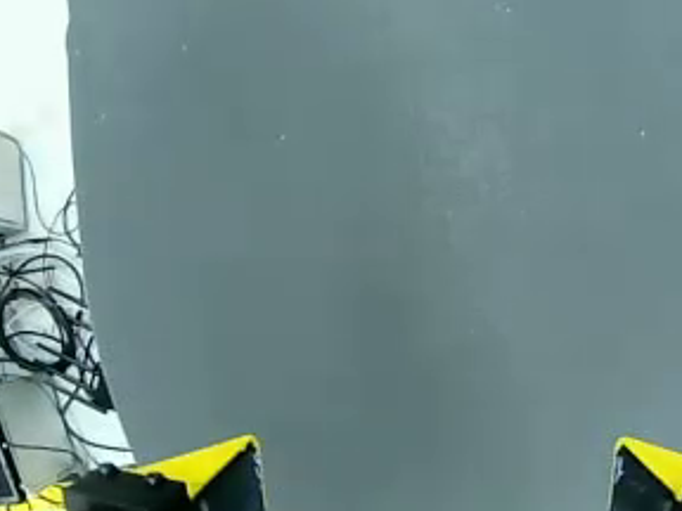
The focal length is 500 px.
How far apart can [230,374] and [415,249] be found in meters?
0.146

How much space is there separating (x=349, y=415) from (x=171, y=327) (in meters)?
0.132

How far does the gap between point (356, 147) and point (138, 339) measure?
19.8cm

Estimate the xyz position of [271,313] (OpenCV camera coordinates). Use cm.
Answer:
(-4.5, 3.7, 31.8)

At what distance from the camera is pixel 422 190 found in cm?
31.8

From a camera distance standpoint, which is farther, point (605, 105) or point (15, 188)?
point (15, 188)

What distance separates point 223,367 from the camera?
31.8cm

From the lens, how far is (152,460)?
0.317m

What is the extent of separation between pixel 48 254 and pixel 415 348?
1.004 metres

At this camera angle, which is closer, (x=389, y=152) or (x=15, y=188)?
(x=389, y=152)

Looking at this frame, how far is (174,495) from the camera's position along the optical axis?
0.083 meters

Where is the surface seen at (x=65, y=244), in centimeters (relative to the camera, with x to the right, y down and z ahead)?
(-63.0, -2.3, 100.4)

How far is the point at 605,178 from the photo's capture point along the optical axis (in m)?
0.311

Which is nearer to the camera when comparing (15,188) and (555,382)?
(555,382)

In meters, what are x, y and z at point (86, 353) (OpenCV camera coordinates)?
(-0.562, 0.207, 0.971)

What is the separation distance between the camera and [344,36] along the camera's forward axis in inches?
12.90

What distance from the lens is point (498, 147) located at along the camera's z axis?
317mm

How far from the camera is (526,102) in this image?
1.042 ft

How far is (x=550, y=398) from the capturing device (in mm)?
304

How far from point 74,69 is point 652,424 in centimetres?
52.2

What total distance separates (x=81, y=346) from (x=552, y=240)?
997 millimetres
